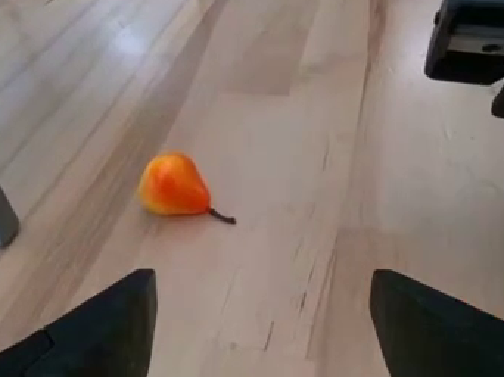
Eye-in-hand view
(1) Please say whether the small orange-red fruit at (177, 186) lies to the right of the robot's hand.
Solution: no
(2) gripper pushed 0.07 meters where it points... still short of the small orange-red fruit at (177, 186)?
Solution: yes
